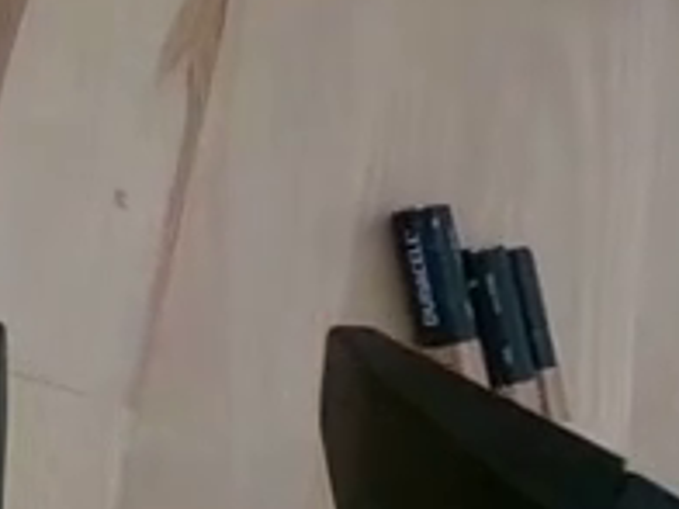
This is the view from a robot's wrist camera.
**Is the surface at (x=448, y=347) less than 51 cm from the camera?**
Yes

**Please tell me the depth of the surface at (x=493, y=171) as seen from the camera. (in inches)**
12.1 in

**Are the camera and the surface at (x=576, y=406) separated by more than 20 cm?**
Yes

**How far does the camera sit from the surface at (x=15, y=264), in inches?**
8.8 in

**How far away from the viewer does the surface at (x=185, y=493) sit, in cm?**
24.1 cm

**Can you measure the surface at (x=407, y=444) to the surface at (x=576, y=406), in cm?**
22.9 cm

